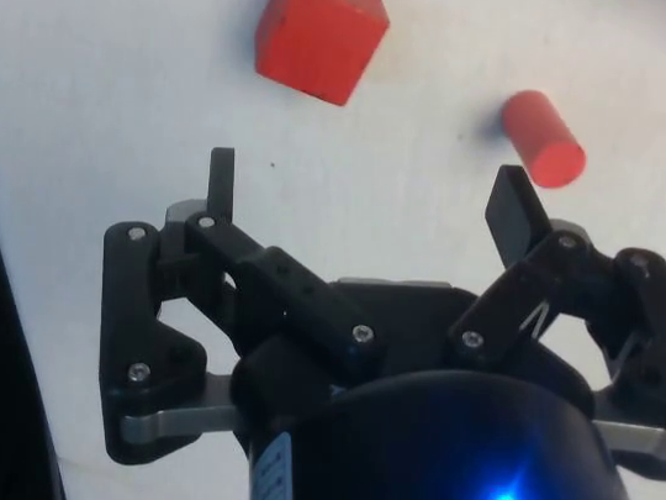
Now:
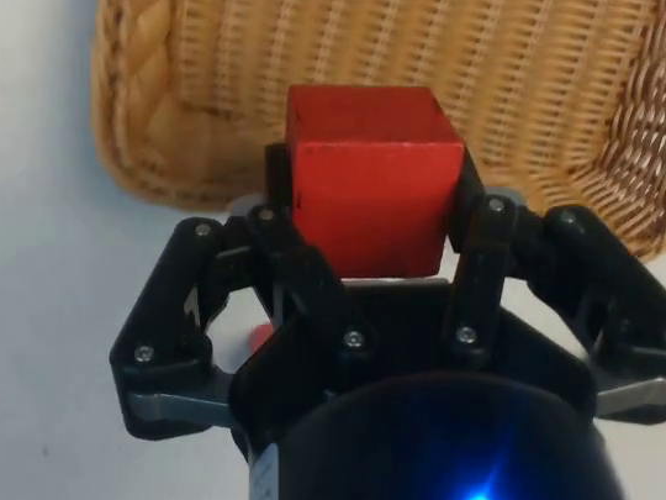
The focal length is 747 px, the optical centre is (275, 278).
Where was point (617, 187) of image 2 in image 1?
out of view
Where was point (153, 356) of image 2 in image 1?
moved
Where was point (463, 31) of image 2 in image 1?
out of view
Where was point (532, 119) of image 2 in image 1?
out of view
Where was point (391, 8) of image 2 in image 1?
out of view
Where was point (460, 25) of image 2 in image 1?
out of view
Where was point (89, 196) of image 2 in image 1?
out of view
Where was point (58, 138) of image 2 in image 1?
out of view
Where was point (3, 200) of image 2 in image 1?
out of view
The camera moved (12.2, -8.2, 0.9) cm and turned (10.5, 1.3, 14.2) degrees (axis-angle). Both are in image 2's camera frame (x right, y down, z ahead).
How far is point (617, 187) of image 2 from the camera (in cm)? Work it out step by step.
Match in image 1: out of view, so can't triangulate
Depth ≈ 40.3 cm
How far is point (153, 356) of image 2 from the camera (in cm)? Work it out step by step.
Match in image 1: it moved, so can't triangulate
Depth ≈ 15.0 cm
